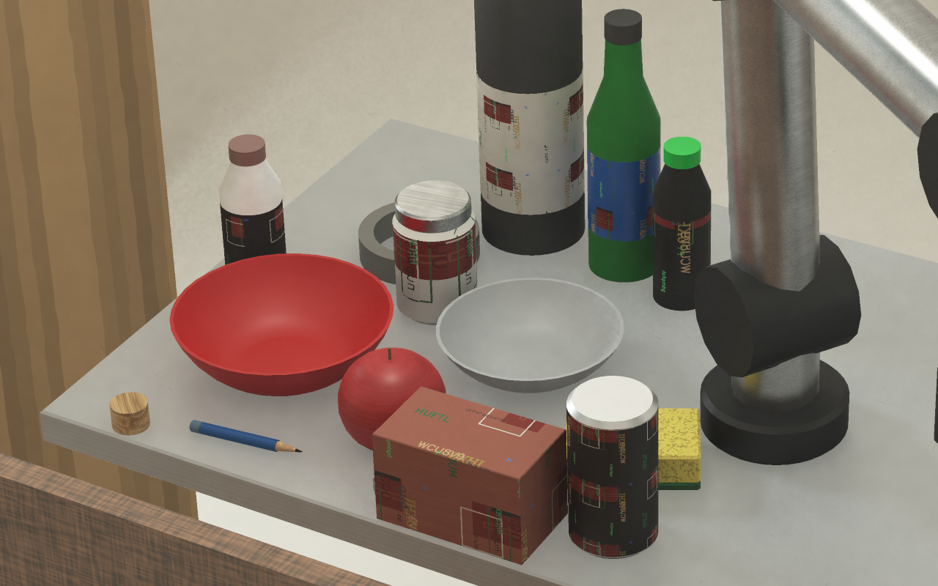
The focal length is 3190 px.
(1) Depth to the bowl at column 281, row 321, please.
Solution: 2.59 m
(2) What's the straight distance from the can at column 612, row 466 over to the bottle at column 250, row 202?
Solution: 0.47 m
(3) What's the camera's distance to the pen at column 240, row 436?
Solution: 2.45 m
